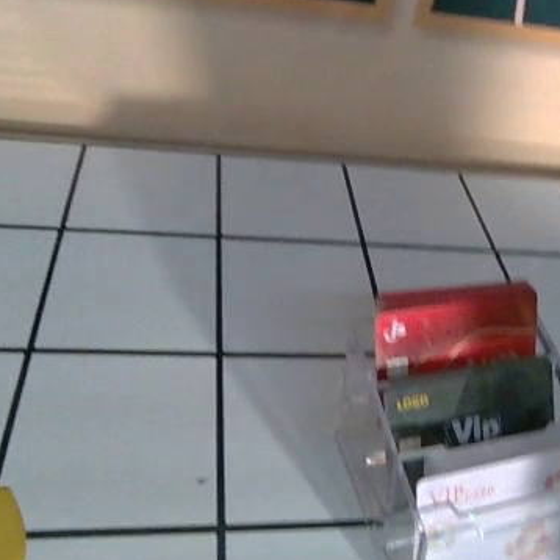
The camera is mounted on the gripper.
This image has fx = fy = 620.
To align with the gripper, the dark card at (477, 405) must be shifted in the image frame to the left.
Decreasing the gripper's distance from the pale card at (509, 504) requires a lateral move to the right.
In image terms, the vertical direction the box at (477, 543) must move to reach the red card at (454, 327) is up.
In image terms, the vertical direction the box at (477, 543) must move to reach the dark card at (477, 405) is up.
